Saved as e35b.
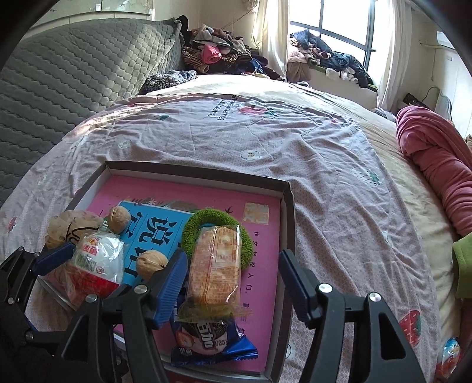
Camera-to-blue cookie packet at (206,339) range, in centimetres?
11.0
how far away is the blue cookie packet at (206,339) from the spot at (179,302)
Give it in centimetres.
3.9
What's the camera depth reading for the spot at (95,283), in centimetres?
10.6
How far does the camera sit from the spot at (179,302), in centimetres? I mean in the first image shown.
13.2
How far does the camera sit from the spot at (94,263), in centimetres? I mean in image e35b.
11.2
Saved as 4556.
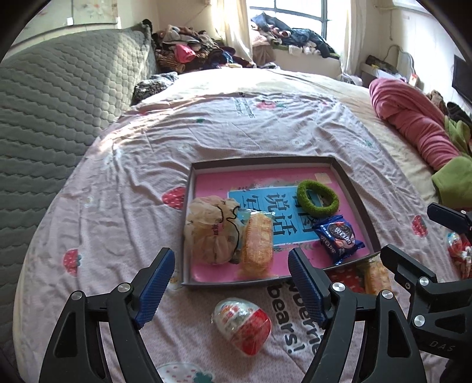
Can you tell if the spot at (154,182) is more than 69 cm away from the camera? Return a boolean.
false
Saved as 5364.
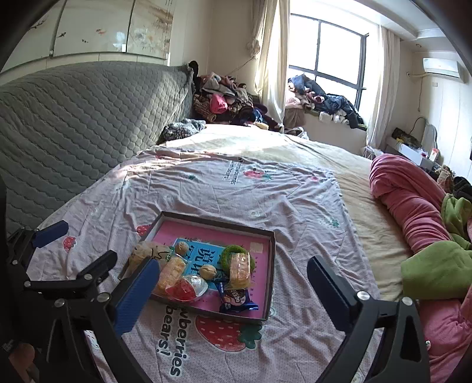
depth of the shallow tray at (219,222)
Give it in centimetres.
46.6
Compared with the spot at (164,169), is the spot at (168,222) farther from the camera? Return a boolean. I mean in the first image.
false
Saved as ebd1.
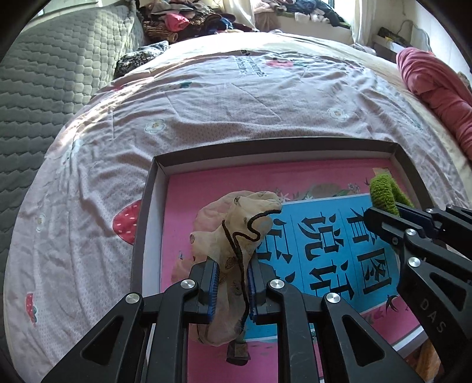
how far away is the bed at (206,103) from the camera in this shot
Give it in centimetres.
25.2
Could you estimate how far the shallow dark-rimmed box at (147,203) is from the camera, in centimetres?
15.2
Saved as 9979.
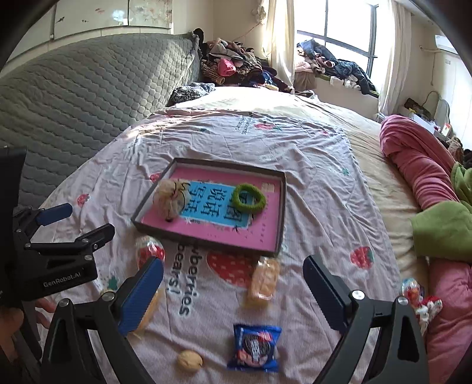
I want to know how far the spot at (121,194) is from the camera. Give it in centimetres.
42.6
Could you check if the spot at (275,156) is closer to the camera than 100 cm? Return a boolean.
true
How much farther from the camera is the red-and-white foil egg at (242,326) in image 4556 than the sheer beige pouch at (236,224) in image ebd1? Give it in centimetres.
5.7
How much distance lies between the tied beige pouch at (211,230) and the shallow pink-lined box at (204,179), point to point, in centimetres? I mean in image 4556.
13.7
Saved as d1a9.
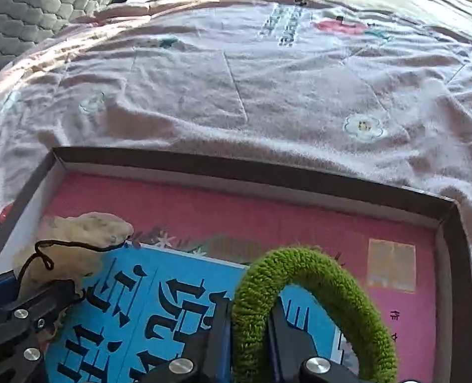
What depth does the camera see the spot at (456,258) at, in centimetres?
14.2
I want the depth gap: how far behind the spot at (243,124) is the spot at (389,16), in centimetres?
20.2
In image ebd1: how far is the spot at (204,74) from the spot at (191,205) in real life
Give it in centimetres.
32.8
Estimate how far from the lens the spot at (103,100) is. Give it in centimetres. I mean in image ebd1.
34.9
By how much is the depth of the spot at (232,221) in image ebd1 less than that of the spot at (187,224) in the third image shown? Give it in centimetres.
37.5
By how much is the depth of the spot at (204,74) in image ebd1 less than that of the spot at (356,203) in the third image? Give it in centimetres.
31.2
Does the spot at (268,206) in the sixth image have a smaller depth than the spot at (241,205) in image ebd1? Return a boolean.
false
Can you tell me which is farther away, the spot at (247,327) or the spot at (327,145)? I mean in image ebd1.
spot at (327,145)
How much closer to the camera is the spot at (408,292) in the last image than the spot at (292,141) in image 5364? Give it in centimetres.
114.5
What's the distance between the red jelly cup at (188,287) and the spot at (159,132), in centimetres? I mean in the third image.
115.1
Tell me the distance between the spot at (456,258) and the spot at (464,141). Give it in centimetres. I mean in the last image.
13.4
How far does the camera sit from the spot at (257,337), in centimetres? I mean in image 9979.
20.1
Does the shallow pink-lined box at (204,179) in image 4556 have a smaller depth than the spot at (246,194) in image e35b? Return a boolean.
false
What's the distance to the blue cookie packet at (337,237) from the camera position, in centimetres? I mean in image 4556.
23.6
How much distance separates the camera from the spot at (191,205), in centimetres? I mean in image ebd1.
17.4
